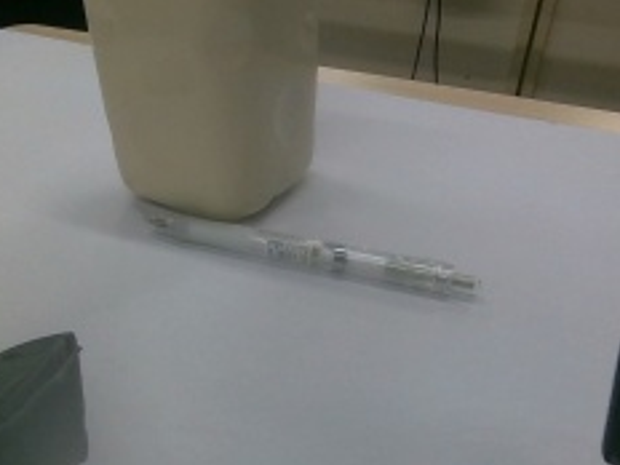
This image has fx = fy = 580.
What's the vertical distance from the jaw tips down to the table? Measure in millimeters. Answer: Roughly 64 millimeters
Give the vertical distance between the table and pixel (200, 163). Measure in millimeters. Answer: Roughly 31 millimeters
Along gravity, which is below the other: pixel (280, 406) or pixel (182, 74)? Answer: Pixel (280, 406)
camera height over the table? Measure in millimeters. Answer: Roughly 140 millimeters
